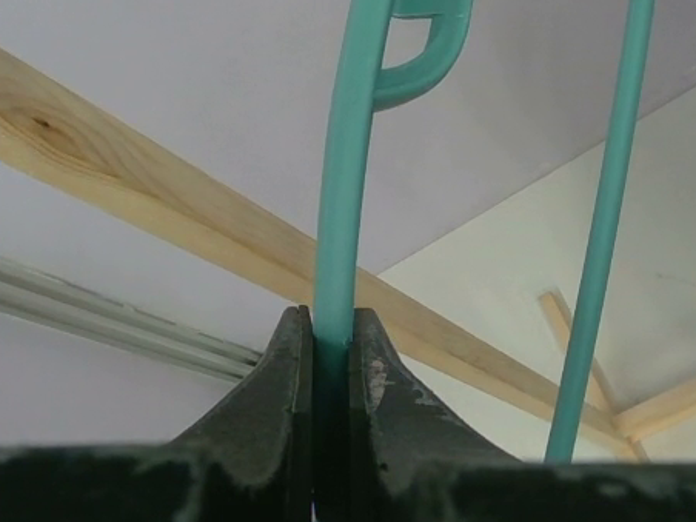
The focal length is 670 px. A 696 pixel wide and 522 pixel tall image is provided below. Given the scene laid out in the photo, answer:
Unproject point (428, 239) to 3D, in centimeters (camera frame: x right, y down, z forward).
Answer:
(8.5, -2.3, 70.6)

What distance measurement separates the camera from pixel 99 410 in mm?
614

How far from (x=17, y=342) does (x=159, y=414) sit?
159 mm

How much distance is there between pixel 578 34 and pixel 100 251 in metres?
0.45

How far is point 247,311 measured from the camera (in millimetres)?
741

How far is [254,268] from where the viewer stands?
207 mm

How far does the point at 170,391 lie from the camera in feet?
2.28

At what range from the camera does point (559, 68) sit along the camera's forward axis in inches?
21.48

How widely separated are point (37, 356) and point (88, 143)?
48.9 centimetres

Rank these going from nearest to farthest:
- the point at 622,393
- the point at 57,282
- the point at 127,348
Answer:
the point at 622,393
the point at 57,282
the point at 127,348

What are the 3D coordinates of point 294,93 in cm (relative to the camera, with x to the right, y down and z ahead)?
(-4.1, -12.9, 50.7)

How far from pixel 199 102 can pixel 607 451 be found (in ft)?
1.33

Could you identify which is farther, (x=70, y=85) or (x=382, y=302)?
(x=70, y=85)

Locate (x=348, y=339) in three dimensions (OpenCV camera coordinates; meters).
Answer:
(0.000, 0.014, 0.117)

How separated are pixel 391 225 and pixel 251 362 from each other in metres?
0.26

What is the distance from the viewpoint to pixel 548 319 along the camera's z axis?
60.1cm

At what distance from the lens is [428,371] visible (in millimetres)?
660

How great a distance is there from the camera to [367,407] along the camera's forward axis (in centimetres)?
8.9

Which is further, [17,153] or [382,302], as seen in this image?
[382,302]

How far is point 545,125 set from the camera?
1.964ft

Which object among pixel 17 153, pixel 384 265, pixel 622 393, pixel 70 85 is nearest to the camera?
pixel 17 153

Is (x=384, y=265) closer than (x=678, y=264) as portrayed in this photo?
No

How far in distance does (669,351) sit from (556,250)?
13.6cm
